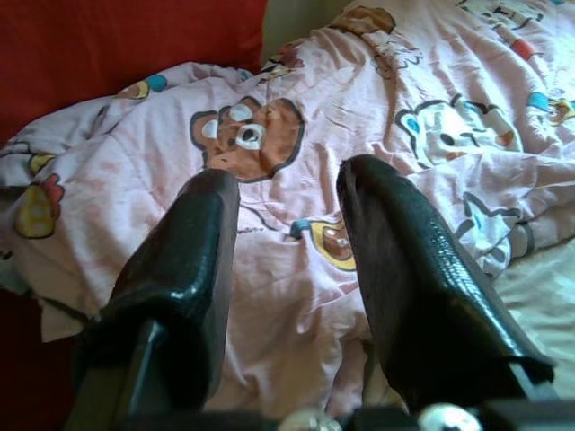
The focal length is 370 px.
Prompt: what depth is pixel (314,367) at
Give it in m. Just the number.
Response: 0.31

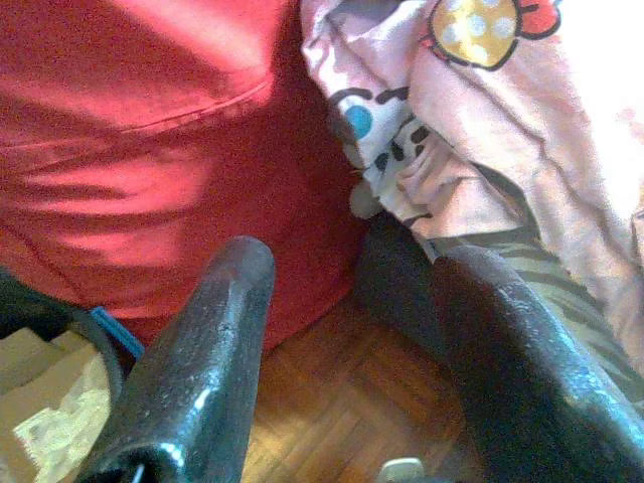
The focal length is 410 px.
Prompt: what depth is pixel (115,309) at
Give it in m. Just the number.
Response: 0.42

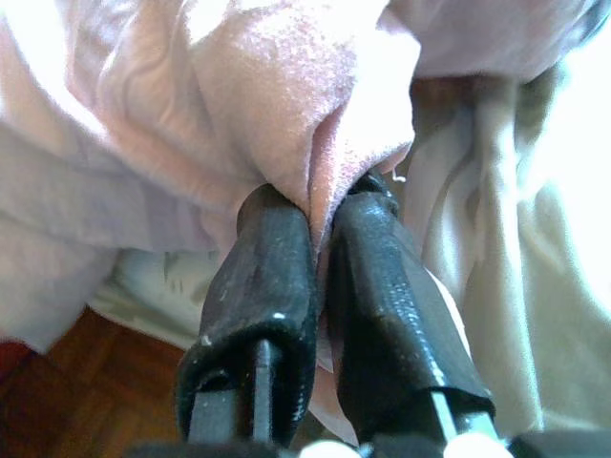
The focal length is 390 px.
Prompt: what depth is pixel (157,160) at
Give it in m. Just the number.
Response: 0.11

